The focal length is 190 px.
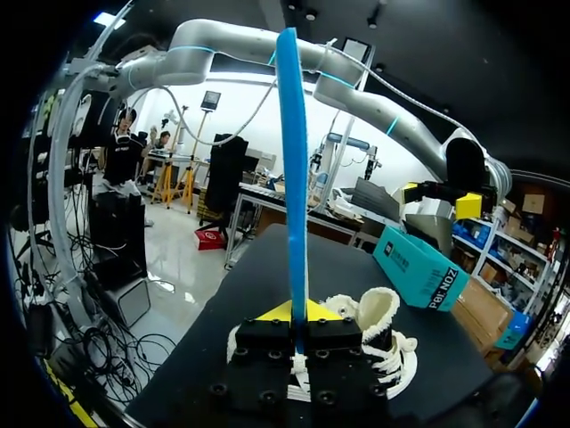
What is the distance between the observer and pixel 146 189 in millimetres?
2272

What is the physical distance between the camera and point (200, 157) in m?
2.972

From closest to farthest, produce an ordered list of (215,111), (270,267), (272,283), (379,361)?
1. (379,361)
2. (272,283)
3. (270,267)
4. (215,111)

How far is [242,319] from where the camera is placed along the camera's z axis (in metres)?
0.248

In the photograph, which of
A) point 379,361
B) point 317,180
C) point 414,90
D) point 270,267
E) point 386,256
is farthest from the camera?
point 414,90

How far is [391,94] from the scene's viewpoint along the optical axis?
7.637 ft

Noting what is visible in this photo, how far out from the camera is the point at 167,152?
2270 mm

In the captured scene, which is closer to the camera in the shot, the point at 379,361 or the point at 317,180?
the point at 379,361

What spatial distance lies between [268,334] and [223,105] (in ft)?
13.242

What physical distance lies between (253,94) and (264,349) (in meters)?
3.918

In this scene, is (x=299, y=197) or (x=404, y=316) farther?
(x=404, y=316)

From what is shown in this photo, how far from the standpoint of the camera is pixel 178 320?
86.4cm

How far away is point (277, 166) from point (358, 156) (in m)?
1.471

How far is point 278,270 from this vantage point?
1.373 ft

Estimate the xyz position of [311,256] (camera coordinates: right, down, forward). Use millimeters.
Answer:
(42, 85, 555)

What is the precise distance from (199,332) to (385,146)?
3.692 m

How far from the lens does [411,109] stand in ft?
7.779

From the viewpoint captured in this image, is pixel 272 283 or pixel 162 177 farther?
pixel 162 177

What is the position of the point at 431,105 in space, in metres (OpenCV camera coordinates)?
(2.343, -2.134, 2.100)

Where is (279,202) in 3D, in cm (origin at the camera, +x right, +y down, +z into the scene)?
(-13.3, -18.5, 136.9)

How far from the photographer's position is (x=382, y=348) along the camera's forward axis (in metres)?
0.151

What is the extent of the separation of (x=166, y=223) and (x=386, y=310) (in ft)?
8.035

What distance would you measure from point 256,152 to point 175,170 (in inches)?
58.54
